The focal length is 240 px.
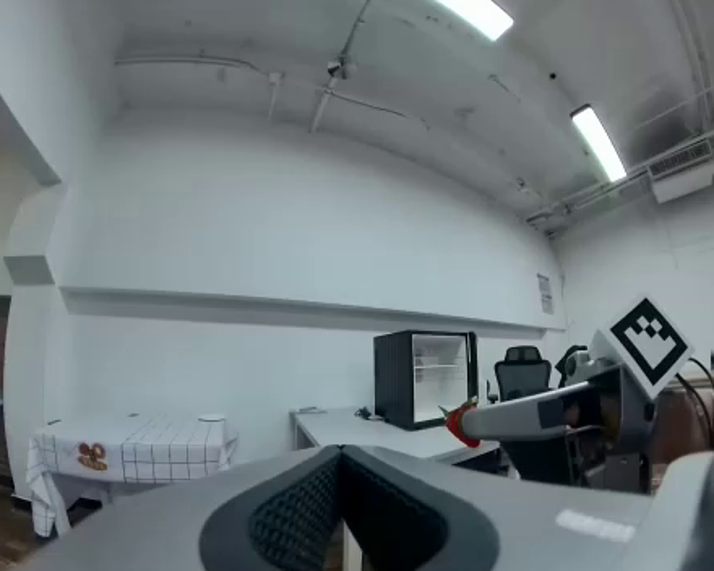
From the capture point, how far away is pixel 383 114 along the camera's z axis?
208.6 cm

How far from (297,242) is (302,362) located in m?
0.840

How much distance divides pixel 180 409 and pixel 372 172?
7.932ft

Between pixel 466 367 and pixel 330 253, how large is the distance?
46.39 inches

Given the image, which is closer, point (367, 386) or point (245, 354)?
point (245, 354)

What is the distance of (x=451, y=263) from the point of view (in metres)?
2.329

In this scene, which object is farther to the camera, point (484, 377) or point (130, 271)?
point (484, 377)

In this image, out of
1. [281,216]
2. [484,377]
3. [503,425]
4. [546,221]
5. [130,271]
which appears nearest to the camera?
[503,425]

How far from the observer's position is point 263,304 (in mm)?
1614

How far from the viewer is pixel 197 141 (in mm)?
1602

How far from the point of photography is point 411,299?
1.973 m

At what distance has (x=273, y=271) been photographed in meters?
1.557

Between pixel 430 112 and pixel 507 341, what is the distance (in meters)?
2.550

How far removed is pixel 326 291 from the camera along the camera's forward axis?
1676 millimetres

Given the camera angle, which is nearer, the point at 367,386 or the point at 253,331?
the point at 253,331

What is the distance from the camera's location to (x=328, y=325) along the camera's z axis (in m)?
1.764

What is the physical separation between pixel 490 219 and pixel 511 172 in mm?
624

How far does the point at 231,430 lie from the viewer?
3.953 ft

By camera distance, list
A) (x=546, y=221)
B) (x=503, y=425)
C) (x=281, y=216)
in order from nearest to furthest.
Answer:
(x=503, y=425), (x=281, y=216), (x=546, y=221)

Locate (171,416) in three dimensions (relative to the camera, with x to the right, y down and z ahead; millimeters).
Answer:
(-1043, 691, 1024)

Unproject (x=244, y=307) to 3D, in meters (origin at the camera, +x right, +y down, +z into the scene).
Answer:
(-0.758, 0.131, 1.551)

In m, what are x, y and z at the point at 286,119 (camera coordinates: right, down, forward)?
(-0.605, -1.517, 2.014)

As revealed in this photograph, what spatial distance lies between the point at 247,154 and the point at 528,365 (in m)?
3.034
